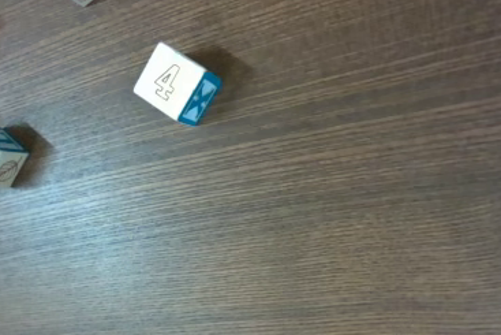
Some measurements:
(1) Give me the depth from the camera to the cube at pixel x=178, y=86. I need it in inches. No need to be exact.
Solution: Roughly 9 in
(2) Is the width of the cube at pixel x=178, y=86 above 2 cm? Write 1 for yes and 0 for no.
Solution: 1
